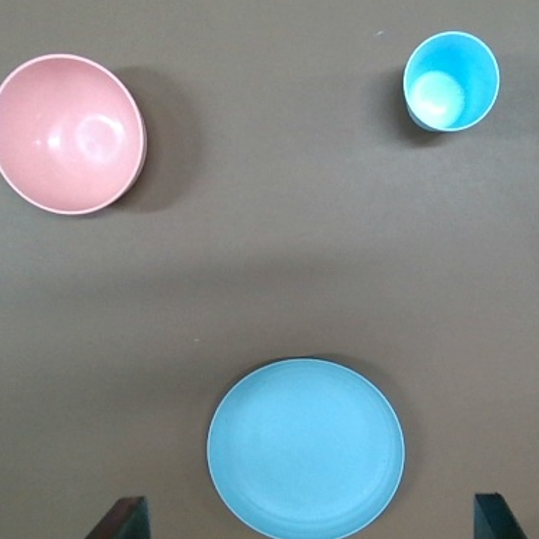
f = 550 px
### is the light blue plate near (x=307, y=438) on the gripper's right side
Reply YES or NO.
NO

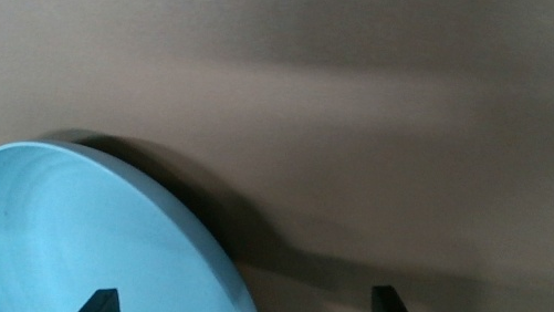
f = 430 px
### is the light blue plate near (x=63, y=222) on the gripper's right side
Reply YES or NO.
NO

